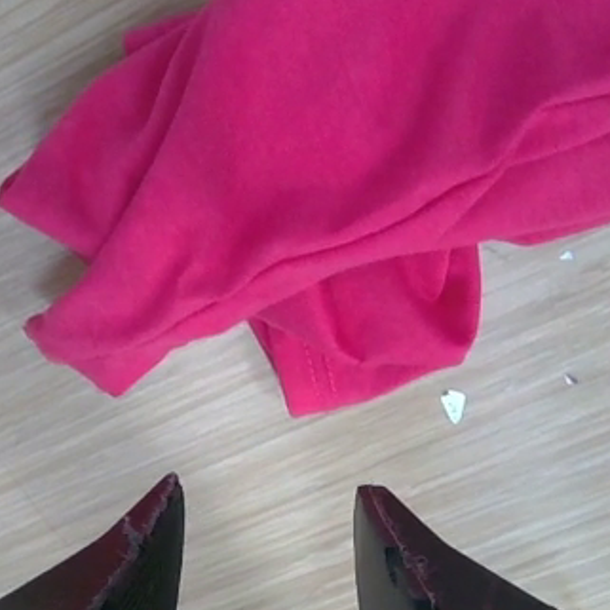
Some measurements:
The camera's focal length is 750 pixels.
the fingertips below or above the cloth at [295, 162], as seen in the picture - below
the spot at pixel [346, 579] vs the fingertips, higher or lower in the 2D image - lower
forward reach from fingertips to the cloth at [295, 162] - 9 cm
